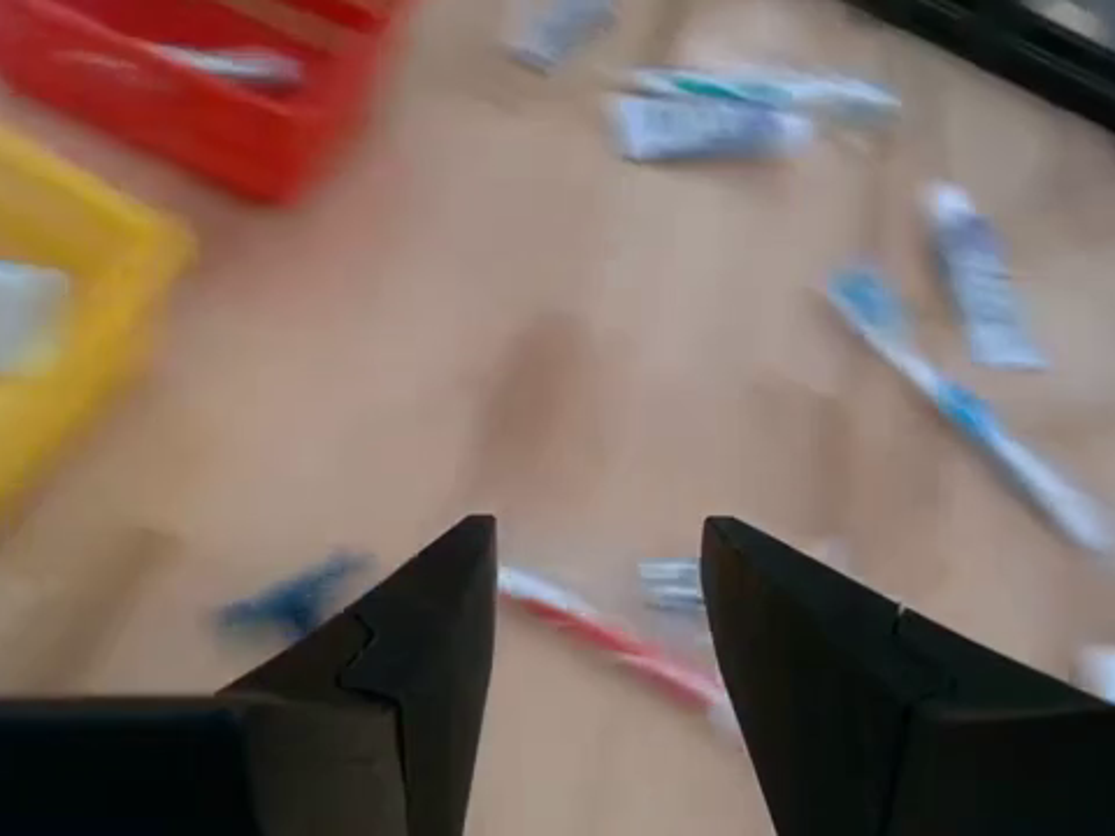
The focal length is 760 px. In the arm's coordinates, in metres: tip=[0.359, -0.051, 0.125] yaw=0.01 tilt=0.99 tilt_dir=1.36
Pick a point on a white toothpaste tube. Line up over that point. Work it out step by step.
White toothpaste tube: pixel (846, 101)
Going straight down, the gripper lands at: (435, 741)
Offset right in the image ≈ 0.201 m
Offset up in the image ≈ 0.343 m
Image right, in the arm's axes = (cos(yaw), sin(yaw)) = (cos(0.01), sin(0.01)) = (1.000, 0.010)
Image up, in the arm's axes = (-sin(yaw), cos(yaw)) = (-0.010, 1.000)
Move = offset right × image right + offset up × image up = 0.201 × (1.000, 0.010) + 0.343 × (-0.010, 1.000) = (0.198, 0.345) m
Goal = tip + move = (0.359, -0.051) + (0.198, 0.345) = (0.557, 0.294) m
Length of the move = √(0.198² + 0.345²) = 0.398 m
Already lined up (within 0.02 m)? 0.398 ≥ 0.02, so no
